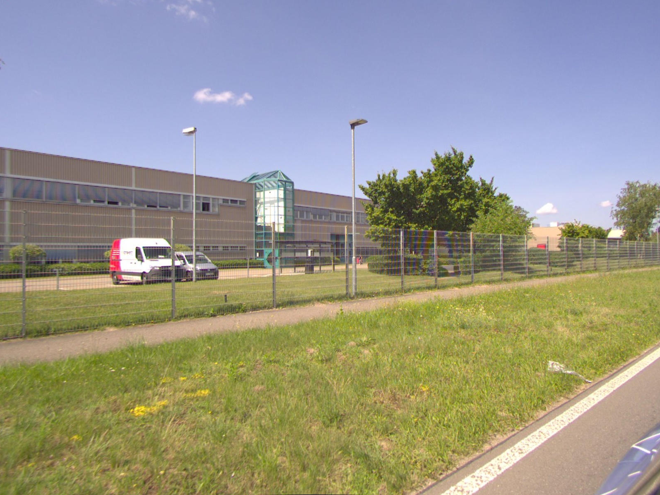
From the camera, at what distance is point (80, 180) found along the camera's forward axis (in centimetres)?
3625

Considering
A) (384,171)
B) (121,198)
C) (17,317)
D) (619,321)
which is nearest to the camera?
(17,317)

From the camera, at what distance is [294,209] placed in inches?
2099

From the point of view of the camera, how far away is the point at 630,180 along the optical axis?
1756 inches

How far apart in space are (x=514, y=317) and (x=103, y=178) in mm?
39173

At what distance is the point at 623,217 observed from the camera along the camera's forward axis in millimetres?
44235

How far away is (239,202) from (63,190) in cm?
1861

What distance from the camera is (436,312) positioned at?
892 centimetres

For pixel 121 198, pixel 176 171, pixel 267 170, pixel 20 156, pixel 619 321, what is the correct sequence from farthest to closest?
pixel 267 170 > pixel 176 171 > pixel 121 198 > pixel 20 156 > pixel 619 321

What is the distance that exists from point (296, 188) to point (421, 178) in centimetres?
3147

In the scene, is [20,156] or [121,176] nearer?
[20,156]

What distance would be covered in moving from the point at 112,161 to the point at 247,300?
116 ft

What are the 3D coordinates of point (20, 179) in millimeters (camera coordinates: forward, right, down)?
(32949, -25582, -5435)

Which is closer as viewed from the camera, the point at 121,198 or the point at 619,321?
the point at 619,321

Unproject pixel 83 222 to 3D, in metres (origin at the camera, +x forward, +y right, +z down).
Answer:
(36.46, -22.42, -2.15)

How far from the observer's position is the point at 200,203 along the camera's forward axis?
1780 inches

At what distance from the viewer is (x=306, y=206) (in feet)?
188

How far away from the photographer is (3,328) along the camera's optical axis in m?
6.77

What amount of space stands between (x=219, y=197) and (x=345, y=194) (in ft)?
74.8

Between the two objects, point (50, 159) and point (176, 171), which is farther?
point (176, 171)

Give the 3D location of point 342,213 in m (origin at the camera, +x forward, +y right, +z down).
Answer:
(63.28, 1.94, -5.15)

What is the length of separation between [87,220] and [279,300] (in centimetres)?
3380

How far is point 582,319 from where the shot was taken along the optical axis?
338 inches
